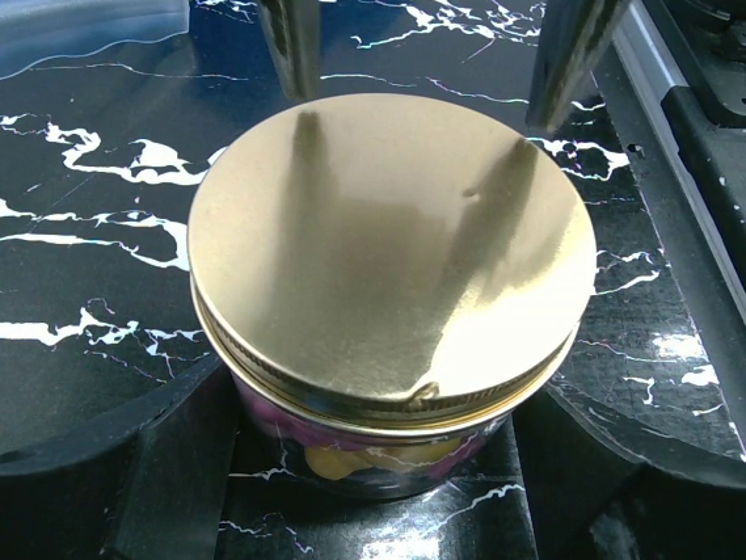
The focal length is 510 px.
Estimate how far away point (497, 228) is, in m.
0.102
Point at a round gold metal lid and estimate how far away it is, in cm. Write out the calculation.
Pixel: (393, 255)
Edge pixels: (192, 263), (593, 241)
Apparent size = √((593 - 192)² + (263 - 241)²) = 402 px
Real size ≈ 7.7 cm
Distance = focal length × real size / apparent size = 510 × 7.7 / 402 = 9.8 cm
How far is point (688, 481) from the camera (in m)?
0.064
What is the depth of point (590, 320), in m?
0.180
